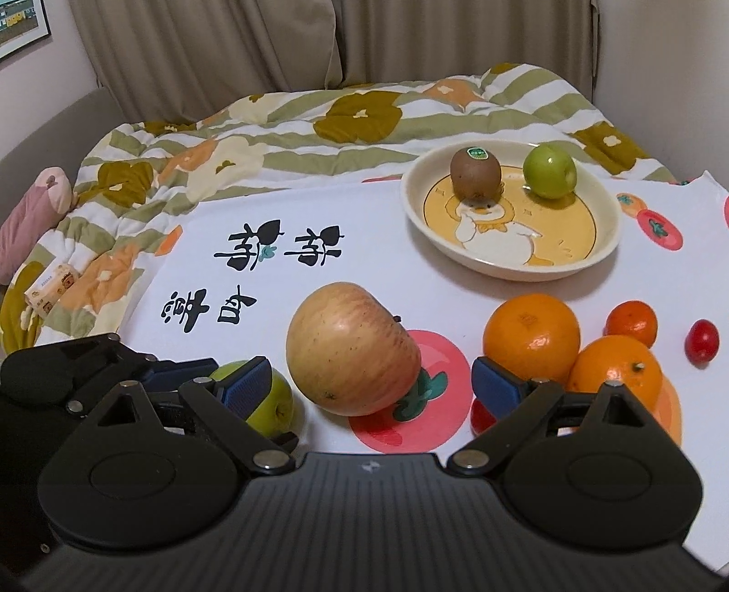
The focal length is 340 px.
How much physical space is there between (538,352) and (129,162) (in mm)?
1244

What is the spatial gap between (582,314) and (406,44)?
4.045ft

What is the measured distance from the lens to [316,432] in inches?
7.29

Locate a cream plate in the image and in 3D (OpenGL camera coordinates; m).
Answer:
[606, 246], at (0.175, 0.024, -0.204)

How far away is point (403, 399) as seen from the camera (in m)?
0.193

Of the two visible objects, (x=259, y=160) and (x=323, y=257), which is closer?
(x=323, y=257)

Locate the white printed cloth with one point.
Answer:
(319, 283)

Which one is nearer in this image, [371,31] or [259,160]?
[259,160]

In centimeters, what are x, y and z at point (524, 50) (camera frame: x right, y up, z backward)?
(61.3, 90.6, -100.8)

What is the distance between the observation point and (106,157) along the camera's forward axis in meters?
0.888

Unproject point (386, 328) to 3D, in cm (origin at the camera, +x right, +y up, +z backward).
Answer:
(0.8, -2.3, -15.7)

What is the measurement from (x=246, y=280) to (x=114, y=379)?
0.163 meters

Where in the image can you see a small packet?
[50, 285]

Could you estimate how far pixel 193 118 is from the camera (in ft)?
4.154

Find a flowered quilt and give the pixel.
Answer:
(274,132)

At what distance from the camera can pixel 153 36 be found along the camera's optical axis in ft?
3.027

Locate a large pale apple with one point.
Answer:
[353, 349]

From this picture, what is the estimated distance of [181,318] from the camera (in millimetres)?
260

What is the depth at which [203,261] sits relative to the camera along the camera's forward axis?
12.08 inches

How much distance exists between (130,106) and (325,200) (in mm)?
1535

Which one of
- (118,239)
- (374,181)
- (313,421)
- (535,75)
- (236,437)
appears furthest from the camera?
(535,75)

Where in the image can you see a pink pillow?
(32, 214)

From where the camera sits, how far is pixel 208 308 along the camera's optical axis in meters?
0.264
